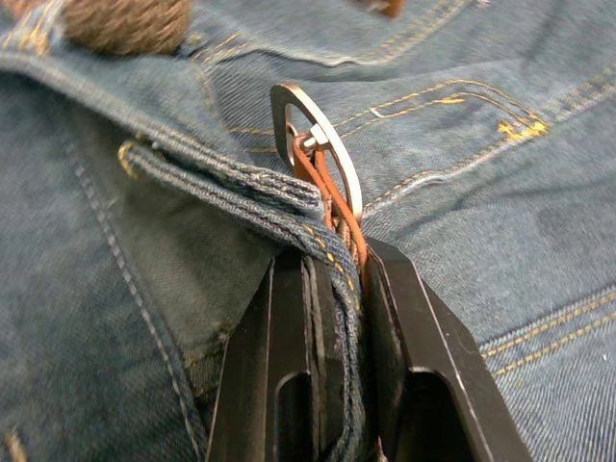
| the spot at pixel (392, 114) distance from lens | 13 centimeters |
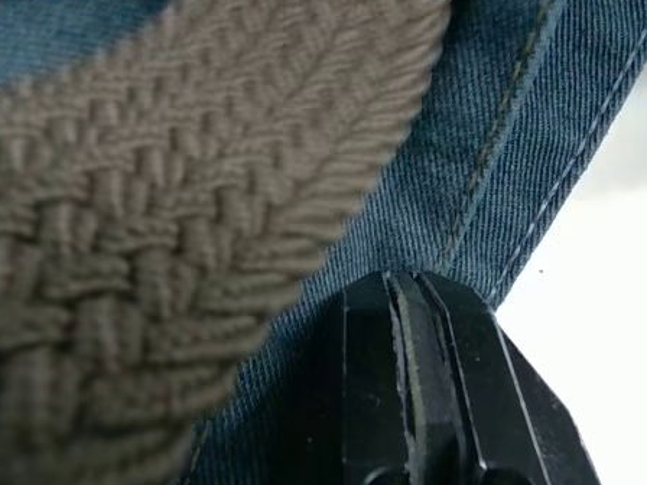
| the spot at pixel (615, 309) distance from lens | 13 centimeters |
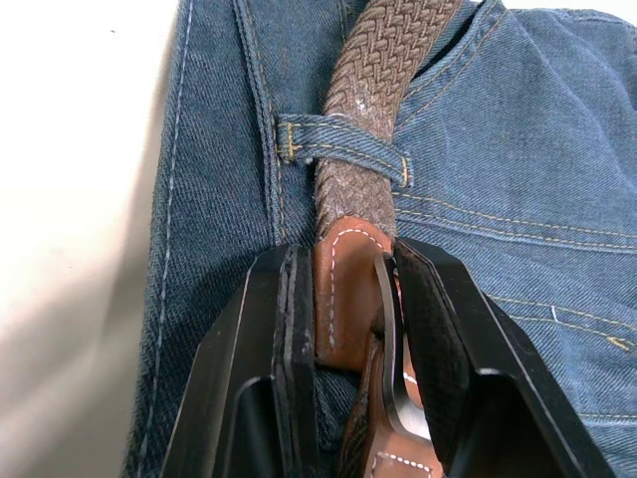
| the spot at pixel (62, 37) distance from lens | 10 centimeters |
